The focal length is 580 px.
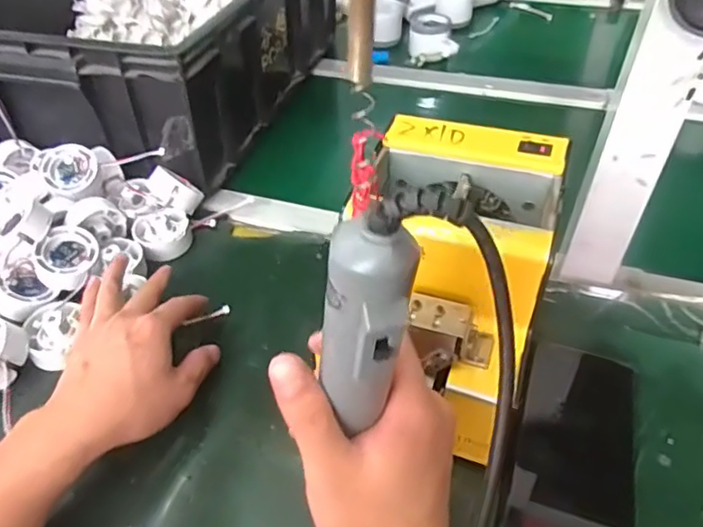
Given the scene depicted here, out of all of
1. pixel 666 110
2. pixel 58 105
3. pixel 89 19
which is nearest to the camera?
pixel 666 110

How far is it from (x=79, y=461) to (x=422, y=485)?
202mm

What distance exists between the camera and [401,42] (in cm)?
91.0

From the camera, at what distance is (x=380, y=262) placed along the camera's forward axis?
203 millimetres

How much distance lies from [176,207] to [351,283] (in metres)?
0.385

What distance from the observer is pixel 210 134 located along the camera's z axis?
580mm

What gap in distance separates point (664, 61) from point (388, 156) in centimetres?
17.8

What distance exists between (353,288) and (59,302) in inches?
13.96

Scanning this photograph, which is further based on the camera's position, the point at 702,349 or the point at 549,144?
the point at 702,349

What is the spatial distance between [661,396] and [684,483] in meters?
0.063

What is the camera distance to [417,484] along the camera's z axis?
26.3 cm

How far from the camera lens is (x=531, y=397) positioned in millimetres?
600

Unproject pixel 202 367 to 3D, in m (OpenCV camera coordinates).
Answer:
(-0.107, 0.073, 0.405)

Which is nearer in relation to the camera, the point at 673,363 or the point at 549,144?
the point at 549,144

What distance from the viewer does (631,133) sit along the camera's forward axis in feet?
1.329

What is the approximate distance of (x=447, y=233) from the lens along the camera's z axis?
34.9 centimetres

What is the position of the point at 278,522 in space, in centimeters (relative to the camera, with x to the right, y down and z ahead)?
(-4.6, 15.9, 36.0)

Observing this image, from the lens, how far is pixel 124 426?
0.348 m

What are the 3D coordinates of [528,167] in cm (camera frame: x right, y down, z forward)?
(11.6, -6.5, 39.6)

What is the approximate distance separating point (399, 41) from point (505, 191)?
1.912 ft

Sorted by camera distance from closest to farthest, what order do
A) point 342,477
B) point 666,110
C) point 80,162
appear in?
point 342,477, point 666,110, point 80,162

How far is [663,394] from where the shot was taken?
17.24 inches

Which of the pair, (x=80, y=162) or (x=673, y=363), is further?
(x=80, y=162)
